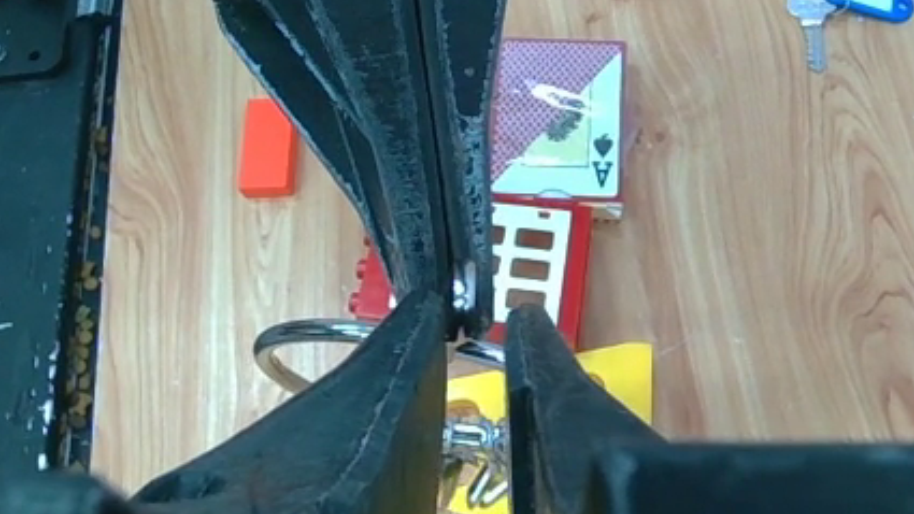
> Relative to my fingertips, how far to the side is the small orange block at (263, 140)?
0.118 m to the left
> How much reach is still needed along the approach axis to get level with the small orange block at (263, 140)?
0.237 m
